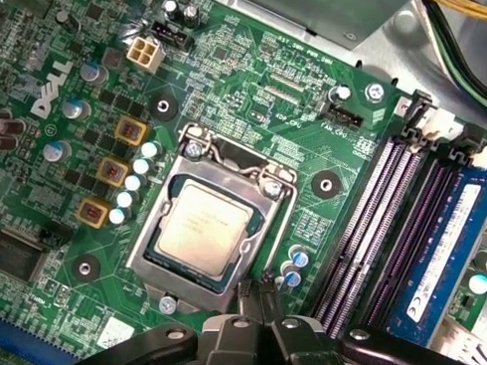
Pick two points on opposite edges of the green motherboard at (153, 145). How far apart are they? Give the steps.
True span: about 15.8 cm
Edge pixels: (60, 348), (219, 3)
Span in the image = sqrt((219 - 60)^2 + (348 - 3)^2) = 380 px
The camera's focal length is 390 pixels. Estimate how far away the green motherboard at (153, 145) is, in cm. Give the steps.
Depth = focal length * true span / span in the image = 390 * 15.8 / 380 = 16.2 cm
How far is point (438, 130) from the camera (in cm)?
14.5
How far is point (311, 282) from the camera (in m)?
0.159
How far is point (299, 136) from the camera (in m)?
0.163
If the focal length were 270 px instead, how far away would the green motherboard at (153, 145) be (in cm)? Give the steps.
Depth = focal length * true span / span in the image = 270 * 15.8 / 380 = 11.2 cm
